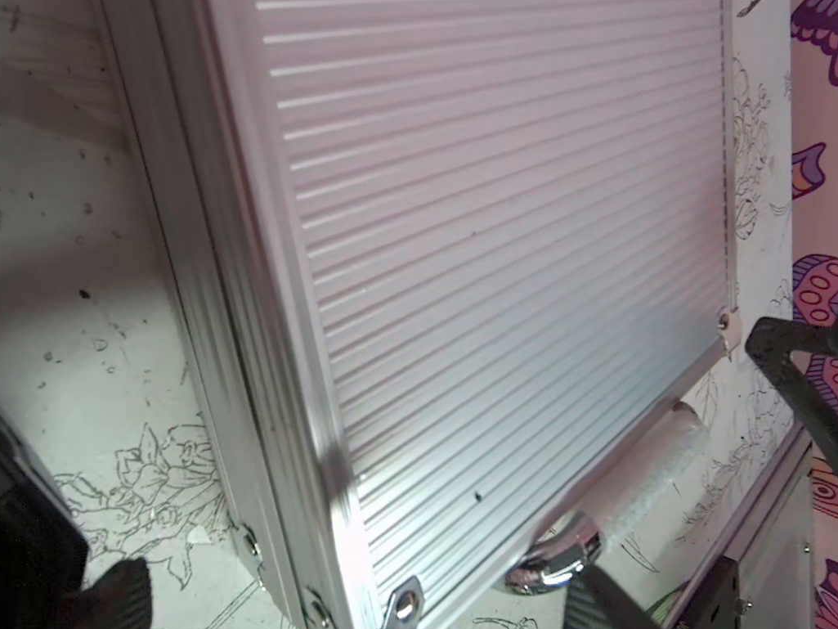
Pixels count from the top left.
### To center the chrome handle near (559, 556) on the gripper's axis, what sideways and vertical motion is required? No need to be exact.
Right: 0.05 meters; down: 0.04 meters.

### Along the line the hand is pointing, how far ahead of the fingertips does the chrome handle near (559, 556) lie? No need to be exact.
Approx. 0.04 meters.

